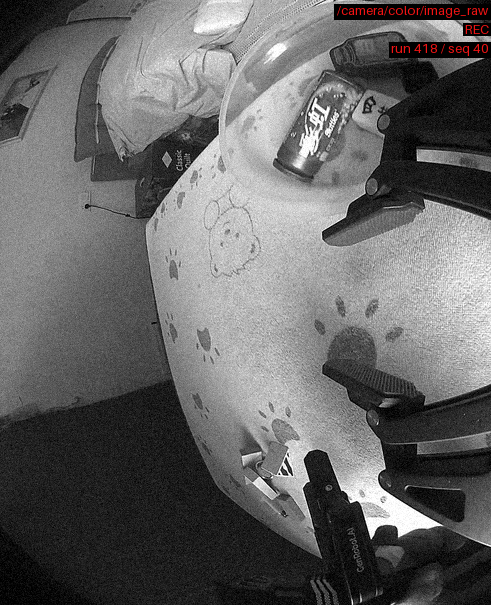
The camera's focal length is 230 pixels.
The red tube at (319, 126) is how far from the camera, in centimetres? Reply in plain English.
I'd estimate 12.1 cm.
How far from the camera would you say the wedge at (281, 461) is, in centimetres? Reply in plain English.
Depth: 23.9 cm.
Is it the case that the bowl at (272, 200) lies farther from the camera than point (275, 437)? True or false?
False
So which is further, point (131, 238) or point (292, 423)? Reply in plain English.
The farther one is point (131, 238).
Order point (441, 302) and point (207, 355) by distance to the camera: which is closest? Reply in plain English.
Point (441, 302), by the look of it.
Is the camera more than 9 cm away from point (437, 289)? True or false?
True
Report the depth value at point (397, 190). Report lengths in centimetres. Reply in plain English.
6.5 cm, roughly.
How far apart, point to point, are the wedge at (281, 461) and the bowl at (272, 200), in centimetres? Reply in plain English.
Roughly 28.2 cm.
